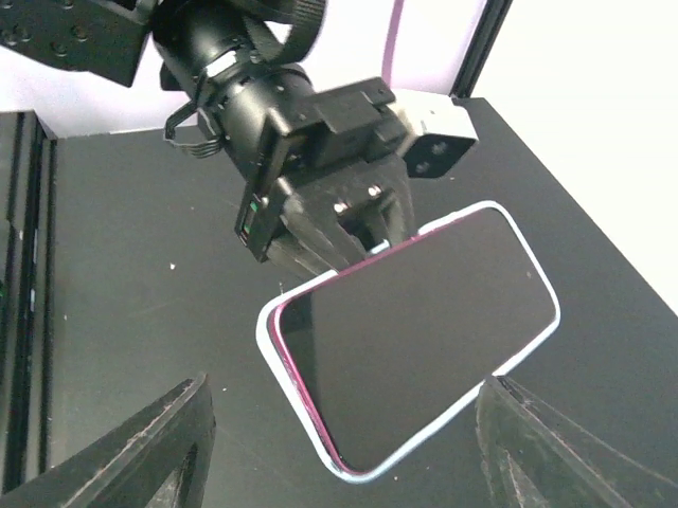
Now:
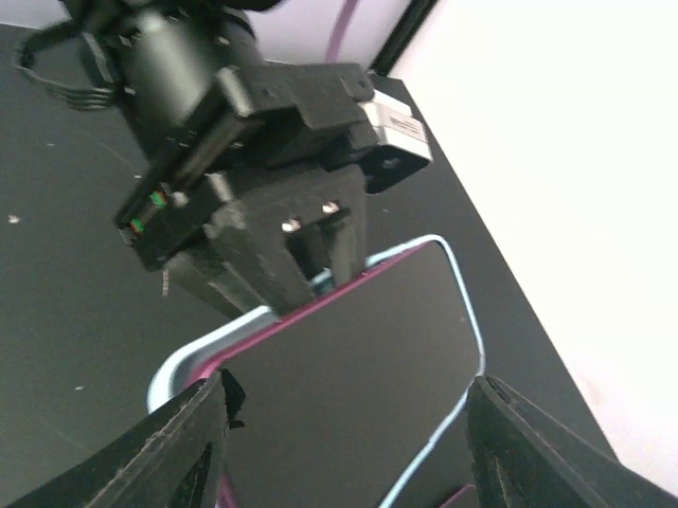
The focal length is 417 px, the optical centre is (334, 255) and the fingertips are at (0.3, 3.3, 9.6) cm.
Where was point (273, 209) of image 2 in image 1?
[324, 196]
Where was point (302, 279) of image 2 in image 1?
[357, 246]
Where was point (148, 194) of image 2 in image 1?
[249, 204]
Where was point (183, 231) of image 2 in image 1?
[271, 224]
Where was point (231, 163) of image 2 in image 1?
[295, 170]
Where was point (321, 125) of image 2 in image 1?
[344, 129]
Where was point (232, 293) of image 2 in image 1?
[312, 266]
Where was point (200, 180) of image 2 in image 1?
[273, 185]
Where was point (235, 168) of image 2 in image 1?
[296, 173]
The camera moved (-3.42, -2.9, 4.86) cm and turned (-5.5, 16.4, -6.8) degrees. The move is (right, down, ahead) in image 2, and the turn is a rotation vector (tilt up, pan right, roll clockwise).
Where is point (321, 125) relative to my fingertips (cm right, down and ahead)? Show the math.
In image 1: (344, 129)
Lens distortion: small
Without the rotation = (344, 129) rotated by (5.5, -16.4, 6.8) degrees = (239, 74)
Parallax in x = 239 - 321 = -82 px
Pixels from centre = 239 - 334 = -95 px
Depth = (focal length × move right - pixels from centre × move ahead) / parallax = (417 × (-3.42) - (-95) × 4.86) / (-82) = (-1426.14 - (-461.7)) / (-82) = -964.44 / (-82) = 11.8 cm
Right of the camera = (x - centre x) × depth / focal length = (321 - 334) × 11.8 / 417 = -0.4 cm
Down from the camera = (y - centre y) × depth / focal length = (125 - 255) × 11.8 / 417 = -3.7 cm
Offset = (right, down, depth) - fingertips = (-0.4, -3.7, 11.8) - (0.3, 3.3, 9.6) = (-0.7, -7.0, 2.2) cm
If I closed now, would that point be between the fingertips? no
